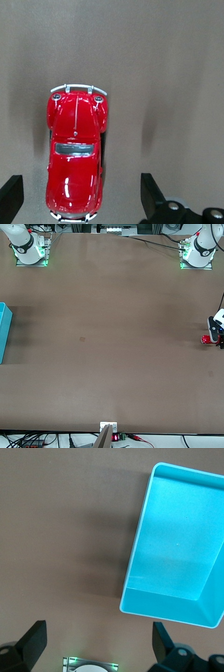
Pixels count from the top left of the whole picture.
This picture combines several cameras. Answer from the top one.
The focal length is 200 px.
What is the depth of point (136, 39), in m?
0.15
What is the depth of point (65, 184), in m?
0.14
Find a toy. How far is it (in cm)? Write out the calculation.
Location: (74, 158)
Edges: (50, 152), (102, 154)
Size in the image = √((102 − 50)² + (154 − 152)²) = 52 px
True size ≈ 3.8 cm
Distance = focal length × true size ÷ size in the image = 200 × 3.8 ÷ 52 = 14.6 cm
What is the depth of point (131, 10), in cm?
15.1
